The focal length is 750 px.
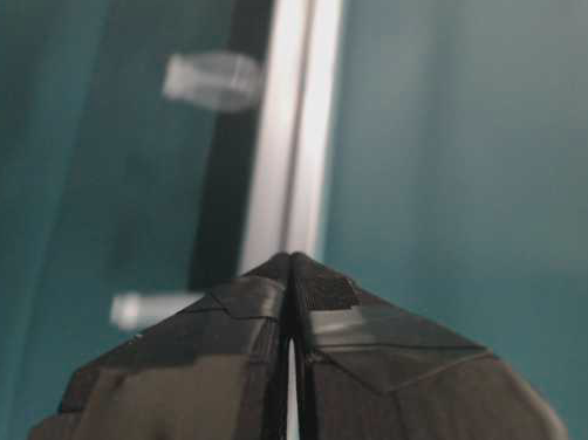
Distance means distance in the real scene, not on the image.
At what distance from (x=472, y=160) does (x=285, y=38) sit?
11.9 centimetres

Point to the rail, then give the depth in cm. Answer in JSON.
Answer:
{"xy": [296, 114], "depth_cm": 34.6}

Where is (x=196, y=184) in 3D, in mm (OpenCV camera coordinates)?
(-49, -18, 372)

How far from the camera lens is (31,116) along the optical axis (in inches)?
14.67

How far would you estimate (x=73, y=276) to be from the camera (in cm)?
34.6

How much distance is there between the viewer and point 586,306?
1.221ft

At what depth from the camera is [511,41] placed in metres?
0.430

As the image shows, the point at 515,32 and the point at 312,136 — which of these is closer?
the point at 312,136

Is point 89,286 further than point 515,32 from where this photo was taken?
No

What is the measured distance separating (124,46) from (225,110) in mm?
64

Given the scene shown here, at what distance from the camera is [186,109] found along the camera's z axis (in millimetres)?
386

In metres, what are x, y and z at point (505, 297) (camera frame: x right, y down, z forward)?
(0.105, 0.039, 0.369)

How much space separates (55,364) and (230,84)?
0.548 feet

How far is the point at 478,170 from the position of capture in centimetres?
39.6

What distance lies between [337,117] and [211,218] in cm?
8.9

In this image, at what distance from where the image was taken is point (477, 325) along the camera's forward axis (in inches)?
14.24

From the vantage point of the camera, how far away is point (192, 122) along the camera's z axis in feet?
1.260
